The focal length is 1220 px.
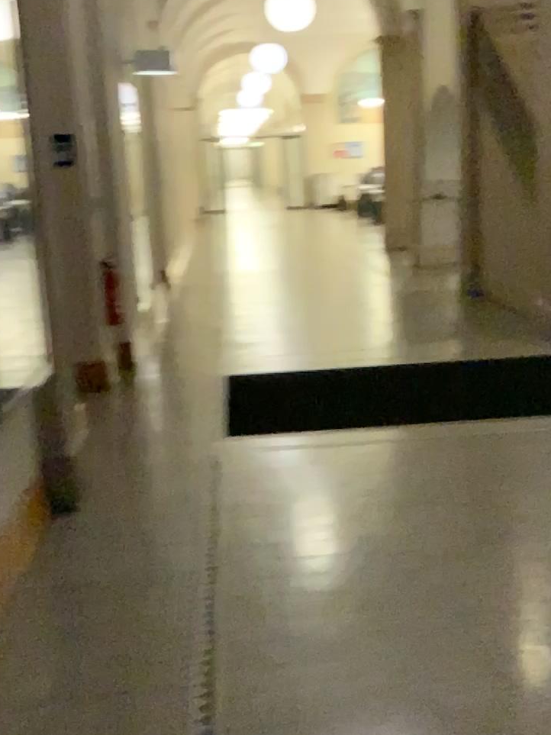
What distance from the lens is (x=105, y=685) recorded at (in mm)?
3652

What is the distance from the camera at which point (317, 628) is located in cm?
398

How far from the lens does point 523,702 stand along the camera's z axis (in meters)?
3.37

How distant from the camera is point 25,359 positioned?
13.8 ft

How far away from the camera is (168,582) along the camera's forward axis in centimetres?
448

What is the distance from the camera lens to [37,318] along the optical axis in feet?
15.6

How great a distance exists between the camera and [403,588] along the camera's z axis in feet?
14.1
